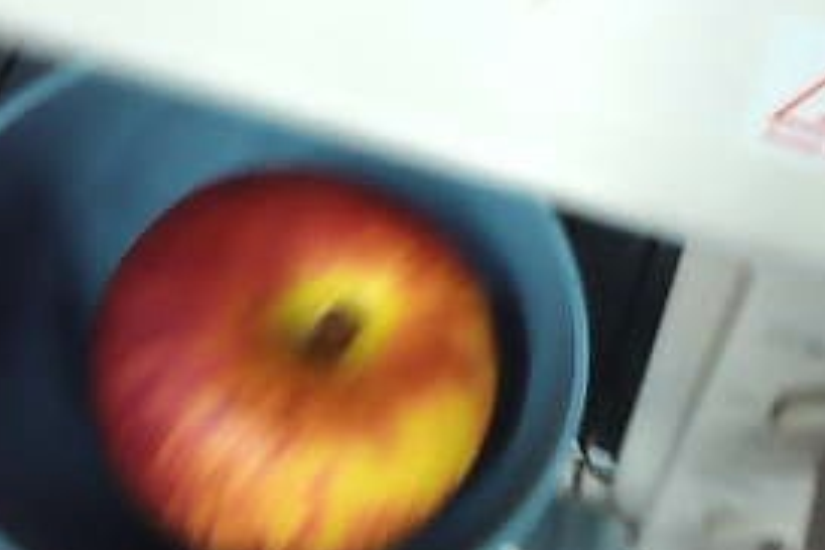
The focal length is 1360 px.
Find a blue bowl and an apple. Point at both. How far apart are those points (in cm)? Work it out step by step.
Blue bowl: at (28, 219), depth ≈ 25.8 cm
Apple: at (297, 361), depth ≈ 22.8 cm
Offset in the image plane ≈ 6.3 cm
Depth offset = 25.8 − 22.8 = 3.0 cm
Distance = √(offset in the image plane² + depth offset²) = √(6.3² + 3.0²) = 7.0 cm
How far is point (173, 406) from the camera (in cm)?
22.4
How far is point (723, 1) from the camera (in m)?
0.191
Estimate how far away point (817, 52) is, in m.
0.190
